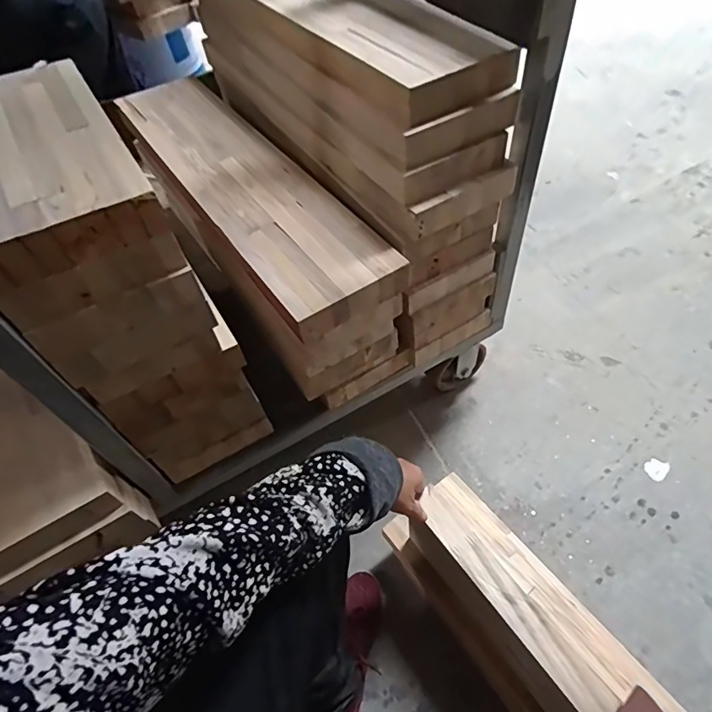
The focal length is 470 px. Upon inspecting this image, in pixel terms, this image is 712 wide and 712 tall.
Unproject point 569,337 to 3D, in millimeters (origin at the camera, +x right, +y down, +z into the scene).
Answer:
(480, -40, 1029)

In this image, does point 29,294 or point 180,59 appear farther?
point 180,59

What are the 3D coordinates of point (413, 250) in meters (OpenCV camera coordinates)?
(0.074, -0.126, 0.589)

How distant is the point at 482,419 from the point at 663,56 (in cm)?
187.2

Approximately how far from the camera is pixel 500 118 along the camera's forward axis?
1.821ft

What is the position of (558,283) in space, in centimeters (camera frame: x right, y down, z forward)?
(49.3, -17.1, 113.0)

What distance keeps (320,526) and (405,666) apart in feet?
1.484

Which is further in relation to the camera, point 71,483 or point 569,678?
point 71,483

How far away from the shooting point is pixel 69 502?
0.531 m

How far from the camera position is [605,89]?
5.795 ft

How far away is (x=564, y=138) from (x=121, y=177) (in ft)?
4.997

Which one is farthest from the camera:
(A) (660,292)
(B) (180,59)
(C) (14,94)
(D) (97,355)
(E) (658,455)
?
(B) (180,59)

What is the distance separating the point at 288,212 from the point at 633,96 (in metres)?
1.708

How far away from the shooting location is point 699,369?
0.942 m

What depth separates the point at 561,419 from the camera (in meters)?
0.903

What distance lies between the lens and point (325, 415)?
72.0 cm

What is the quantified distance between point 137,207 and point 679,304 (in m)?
1.144

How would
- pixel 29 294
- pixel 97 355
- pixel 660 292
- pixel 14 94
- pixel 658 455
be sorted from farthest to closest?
1. pixel 660 292
2. pixel 658 455
3. pixel 14 94
4. pixel 97 355
5. pixel 29 294

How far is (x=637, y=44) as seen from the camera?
1974 millimetres

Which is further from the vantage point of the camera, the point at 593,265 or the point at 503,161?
the point at 593,265

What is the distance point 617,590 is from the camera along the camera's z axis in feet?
2.270

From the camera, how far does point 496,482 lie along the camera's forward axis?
83.2 centimetres

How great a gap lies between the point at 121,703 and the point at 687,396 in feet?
3.430
